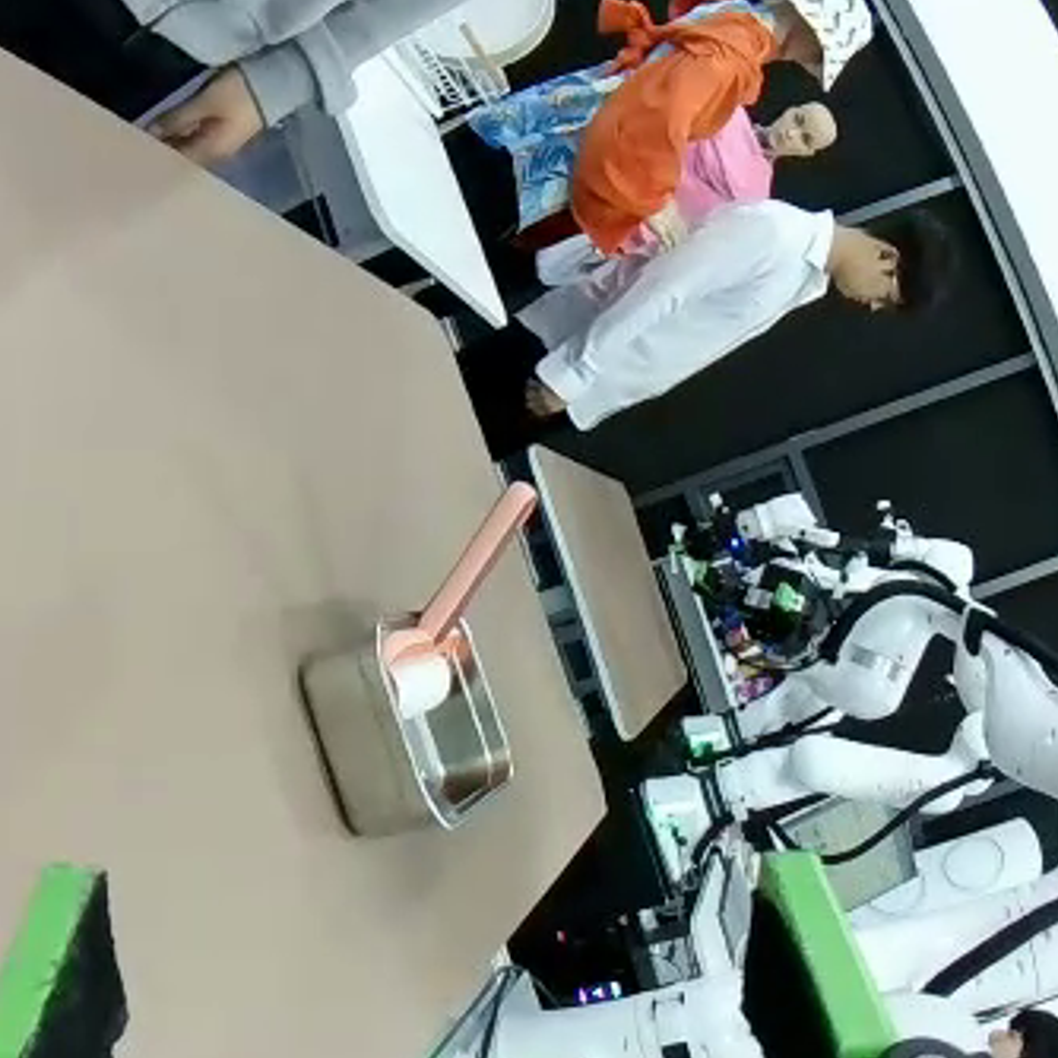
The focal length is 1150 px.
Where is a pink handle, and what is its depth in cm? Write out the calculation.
Position in the image: (473, 574)
Endpoints: (426, 636), (528, 487)
Size in pixels = sqrt((528 - 426)^2 + (636 - 487)^2) = 181 px
Physical size: about 10.7 cm
Depth = focal length * physical size / size in pixels = 1150 * 10.7 / 181 = 68.0 cm
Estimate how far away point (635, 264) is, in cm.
211.8
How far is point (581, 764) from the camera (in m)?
1.183
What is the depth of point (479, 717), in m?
0.780
